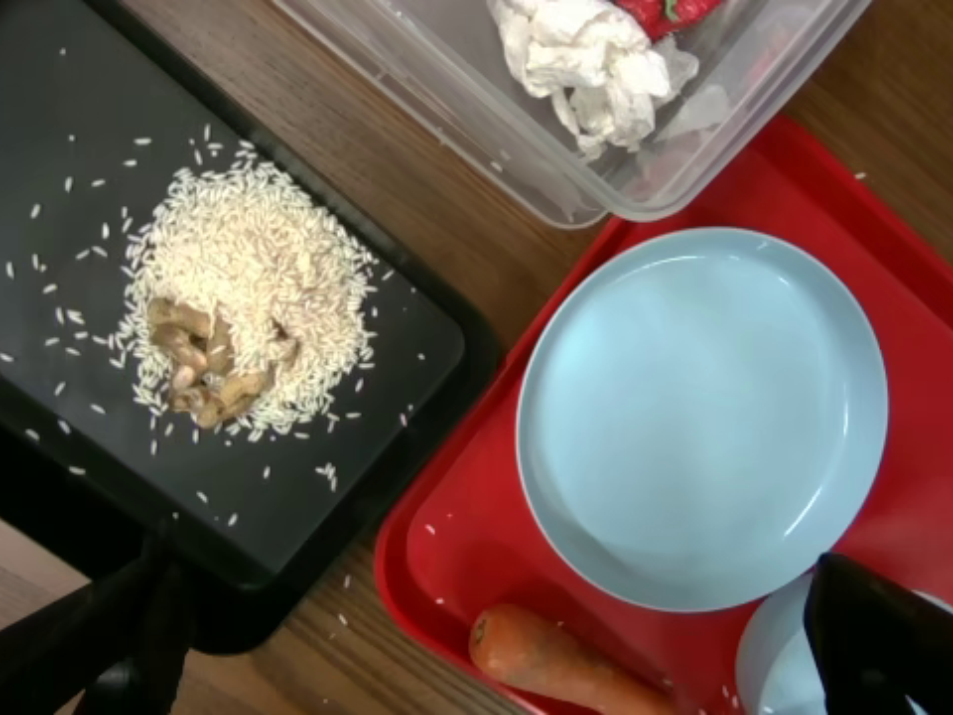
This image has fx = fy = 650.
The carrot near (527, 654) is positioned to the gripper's right.
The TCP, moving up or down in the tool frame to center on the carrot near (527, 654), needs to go 17.8 cm down.
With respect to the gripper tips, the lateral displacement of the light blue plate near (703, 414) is 10.3 cm right.
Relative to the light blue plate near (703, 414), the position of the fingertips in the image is lower.
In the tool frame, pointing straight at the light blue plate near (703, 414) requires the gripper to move down.
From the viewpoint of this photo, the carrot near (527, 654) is 29.4 cm away.
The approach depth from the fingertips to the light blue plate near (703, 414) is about 20.8 cm.
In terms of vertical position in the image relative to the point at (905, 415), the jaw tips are further down.
